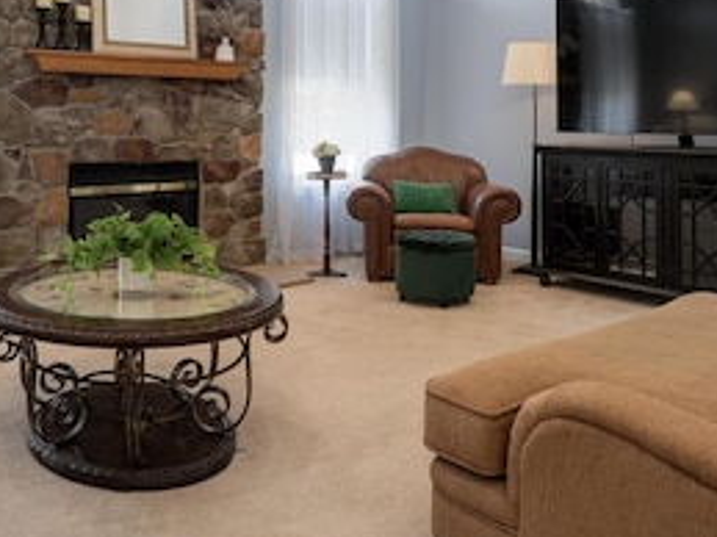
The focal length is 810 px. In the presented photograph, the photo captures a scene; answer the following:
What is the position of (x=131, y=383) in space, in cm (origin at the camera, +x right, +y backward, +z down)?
(-69, -247, 34)

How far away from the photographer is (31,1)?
176 inches

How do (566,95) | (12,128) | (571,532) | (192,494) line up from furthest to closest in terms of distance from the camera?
(566,95), (12,128), (192,494), (571,532)

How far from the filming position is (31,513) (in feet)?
7.47

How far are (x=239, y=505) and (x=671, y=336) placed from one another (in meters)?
1.33

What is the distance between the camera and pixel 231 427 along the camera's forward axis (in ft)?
8.82

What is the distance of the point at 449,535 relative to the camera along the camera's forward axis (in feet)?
6.36

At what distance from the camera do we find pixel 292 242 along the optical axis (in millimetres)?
6056

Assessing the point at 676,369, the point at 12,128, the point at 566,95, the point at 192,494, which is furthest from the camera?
the point at 566,95

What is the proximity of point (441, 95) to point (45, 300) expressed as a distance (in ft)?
15.2

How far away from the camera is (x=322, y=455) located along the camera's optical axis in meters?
2.67

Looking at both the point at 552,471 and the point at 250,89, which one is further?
the point at 250,89

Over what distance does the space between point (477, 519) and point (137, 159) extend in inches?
148

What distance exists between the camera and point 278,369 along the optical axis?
139 inches

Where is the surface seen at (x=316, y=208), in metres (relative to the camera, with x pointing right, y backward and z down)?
(-0.33, -6.17, -0.47)

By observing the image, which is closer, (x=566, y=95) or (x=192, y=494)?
(x=192, y=494)

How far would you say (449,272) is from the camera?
4709 millimetres

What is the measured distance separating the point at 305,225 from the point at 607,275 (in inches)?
87.9

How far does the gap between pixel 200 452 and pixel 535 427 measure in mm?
1280

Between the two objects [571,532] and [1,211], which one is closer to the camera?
[571,532]

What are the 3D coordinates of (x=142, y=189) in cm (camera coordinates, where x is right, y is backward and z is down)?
(-136, -506, -51)

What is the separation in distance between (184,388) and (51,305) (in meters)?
0.65

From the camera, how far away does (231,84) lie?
17.7 feet
